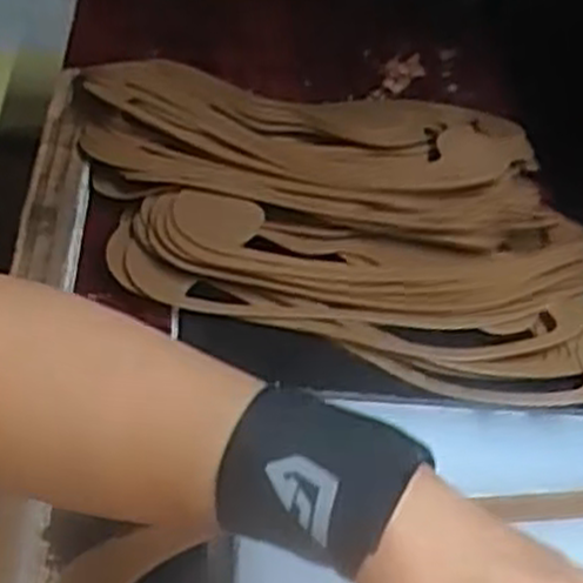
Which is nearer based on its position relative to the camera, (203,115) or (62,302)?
(62,302)

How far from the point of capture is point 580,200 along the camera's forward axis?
67.4cm

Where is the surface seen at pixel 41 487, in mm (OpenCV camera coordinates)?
(-89, 69, 326)

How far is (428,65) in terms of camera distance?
804mm

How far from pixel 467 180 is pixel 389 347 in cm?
14.0

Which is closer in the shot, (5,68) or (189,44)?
(189,44)

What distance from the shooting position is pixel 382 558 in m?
0.27

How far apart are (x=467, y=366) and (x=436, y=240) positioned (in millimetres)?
91

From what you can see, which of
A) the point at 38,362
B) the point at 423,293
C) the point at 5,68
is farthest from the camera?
the point at 5,68

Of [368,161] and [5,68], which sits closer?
[368,161]

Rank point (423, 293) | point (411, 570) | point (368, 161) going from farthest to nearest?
1. point (368, 161)
2. point (423, 293)
3. point (411, 570)

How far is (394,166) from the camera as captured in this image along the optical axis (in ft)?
2.12

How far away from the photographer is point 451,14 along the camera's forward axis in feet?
3.02

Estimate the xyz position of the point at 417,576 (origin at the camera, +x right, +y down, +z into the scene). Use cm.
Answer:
(3.6, 8.1, 26.5)

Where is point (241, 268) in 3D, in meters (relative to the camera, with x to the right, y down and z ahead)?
(-0.030, -0.014, 0.570)

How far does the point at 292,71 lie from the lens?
80.7 cm

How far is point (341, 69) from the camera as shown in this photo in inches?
30.84

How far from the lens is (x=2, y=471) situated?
325 millimetres

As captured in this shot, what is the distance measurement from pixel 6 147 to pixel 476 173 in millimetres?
564

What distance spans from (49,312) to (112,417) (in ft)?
0.15

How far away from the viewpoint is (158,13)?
80.2 centimetres

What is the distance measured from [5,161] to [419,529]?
83.2 cm

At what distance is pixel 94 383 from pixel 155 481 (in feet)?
0.13
